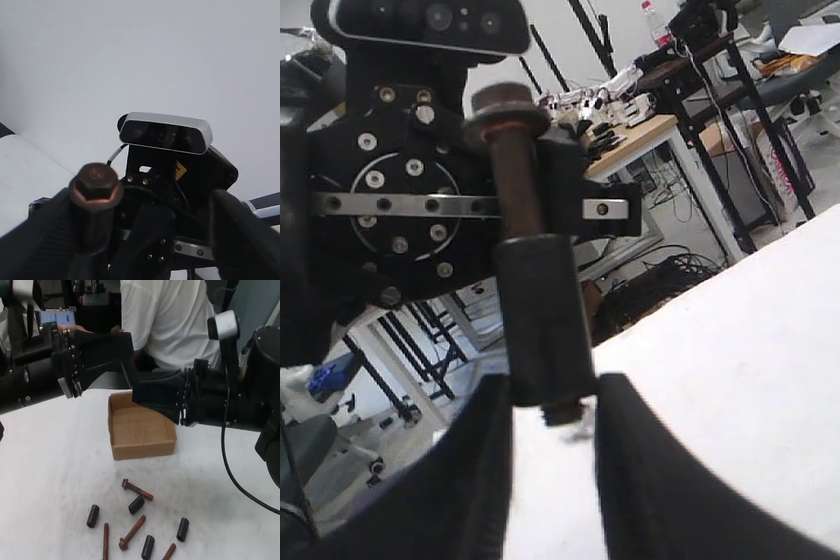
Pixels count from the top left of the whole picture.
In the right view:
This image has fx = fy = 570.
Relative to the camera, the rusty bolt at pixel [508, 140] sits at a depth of 13 centimetres.
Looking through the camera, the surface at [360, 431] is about 268 centimetres away.
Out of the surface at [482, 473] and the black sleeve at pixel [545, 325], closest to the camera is the surface at [482, 473].
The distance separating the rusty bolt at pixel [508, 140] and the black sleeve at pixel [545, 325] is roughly 4 centimetres.
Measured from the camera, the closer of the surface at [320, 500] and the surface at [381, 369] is the surface at [320, 500].
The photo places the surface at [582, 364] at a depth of 11 centimetres.
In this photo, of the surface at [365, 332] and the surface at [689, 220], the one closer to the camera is the surface at [365, 332].
